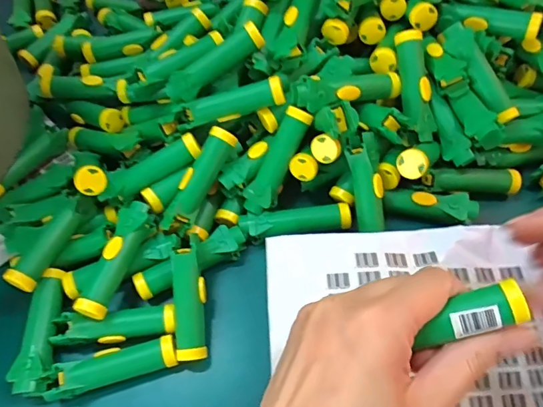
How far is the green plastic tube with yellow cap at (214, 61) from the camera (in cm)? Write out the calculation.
Endpoints: (168, 97), (259, 32)
Actual span ~ 8.3 cm
Span in the image = sqrt((259 - 168)**2 + (97 - 32)**2) = 112 px
Focal length ~ 460 px
Depth = focal length * actual span / span in the image = 460 * 8.3 / 112 = 34.1 cm
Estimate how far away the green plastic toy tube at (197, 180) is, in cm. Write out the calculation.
Endpoints: (225, 129), (168, 230)
Actual span ~ 8.2 cm
Span in the image = sqrt((225 - 168)**2 + (230 - 129)**2) = 116 px
Depth = focal length * actual span / span in the image = 460 * 8.2 / 116 = 32.5 cm
